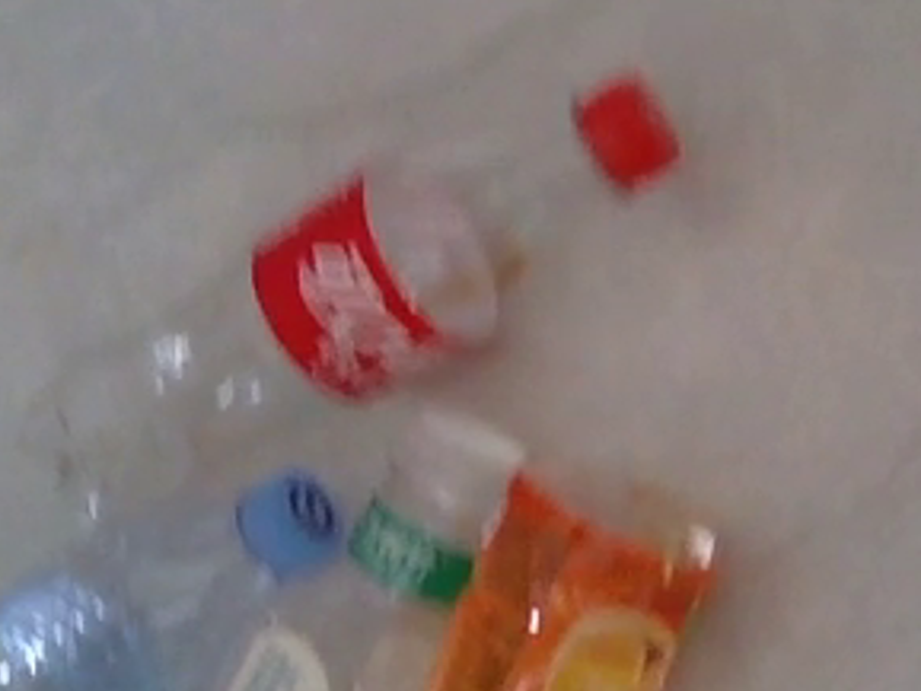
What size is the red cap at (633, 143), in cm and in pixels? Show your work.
Physical size ≈ 2.8 cm
Edge pixels: (601, 87), (652, 175)
Size in the image = √((652 − 601)² + (175 − 87)²) = 102 px
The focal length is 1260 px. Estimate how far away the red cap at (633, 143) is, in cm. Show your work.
Distance = focal length × physical size ÷ size in the image = 1260 × 2.8 ÷ 102 = 34.6 cm
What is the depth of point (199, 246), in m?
0.470
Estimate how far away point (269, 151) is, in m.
0.459
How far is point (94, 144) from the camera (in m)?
0.505
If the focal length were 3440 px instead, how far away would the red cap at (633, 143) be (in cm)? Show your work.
Distance = focal length × physical size ÷ size in the image = 3440 × 2.8 ÷ 102 = 94.4 cm
